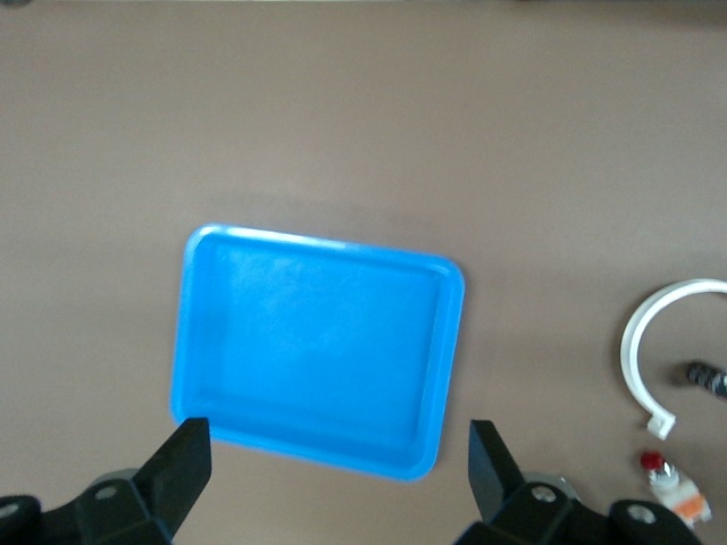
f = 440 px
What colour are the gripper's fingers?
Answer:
Black
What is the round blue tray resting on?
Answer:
The tray is rectangular; it's on a beige surface.
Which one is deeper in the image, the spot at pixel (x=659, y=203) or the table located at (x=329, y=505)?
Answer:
the table located at (x=329, y=505)
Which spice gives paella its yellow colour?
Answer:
Saffron
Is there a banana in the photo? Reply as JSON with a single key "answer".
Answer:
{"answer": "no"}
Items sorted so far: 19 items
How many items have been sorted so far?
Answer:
So far, 19 items have been sorted.
